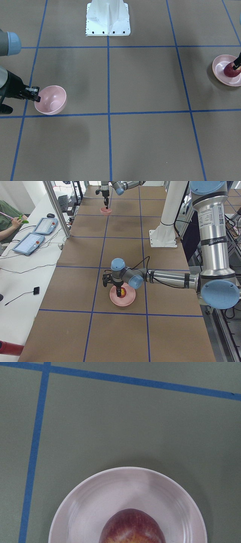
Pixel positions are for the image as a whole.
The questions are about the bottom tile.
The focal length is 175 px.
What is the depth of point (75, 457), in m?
0.247
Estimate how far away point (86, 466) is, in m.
0.247
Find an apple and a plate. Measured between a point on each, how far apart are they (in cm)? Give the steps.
Apple: at (132, 528), depth ≈ 19.6 cm
Plate: at (94, 497), depth ≈ 23.7 cm
Gap in the image plane ≈ 5.4 cm
Depth gap = 23.7 - 19.6 = 4.1 cm
Distance = sqrt(gap in the image plane^2 + depth gap^2) = sqrt(5.4^2 + 4.1^2) = 6.8 cm
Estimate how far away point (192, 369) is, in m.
0.248
